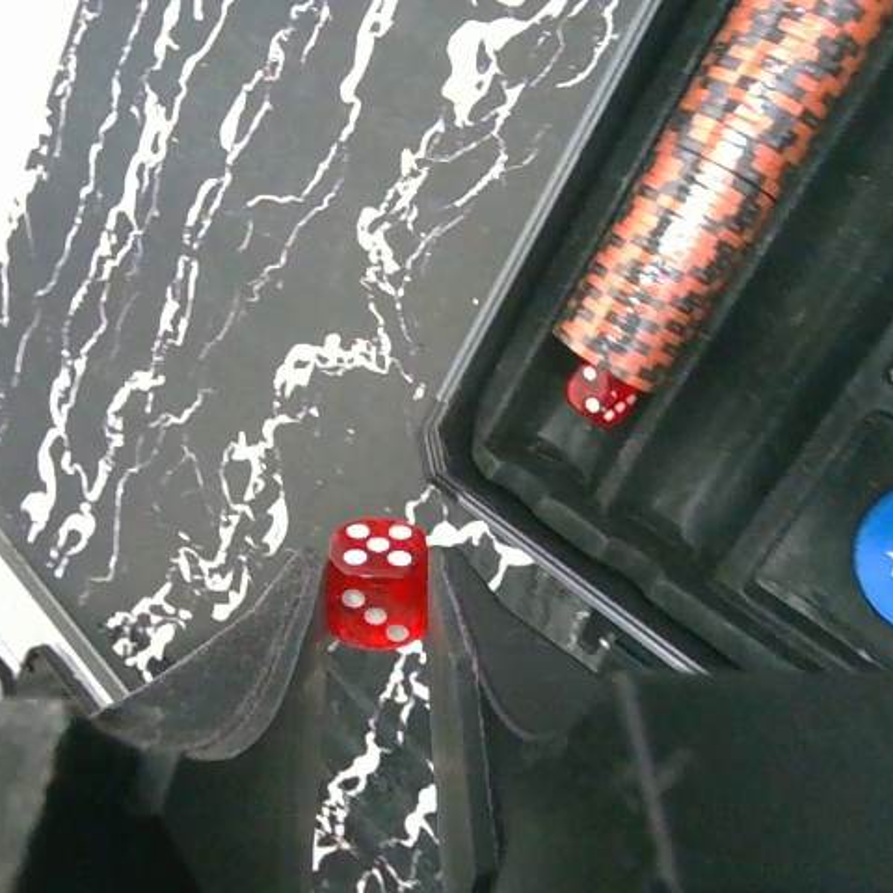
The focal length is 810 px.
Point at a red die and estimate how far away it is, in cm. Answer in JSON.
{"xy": [374, 575], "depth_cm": 13.2}
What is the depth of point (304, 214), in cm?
36.9
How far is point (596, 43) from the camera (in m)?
0.291
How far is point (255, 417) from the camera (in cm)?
39.1
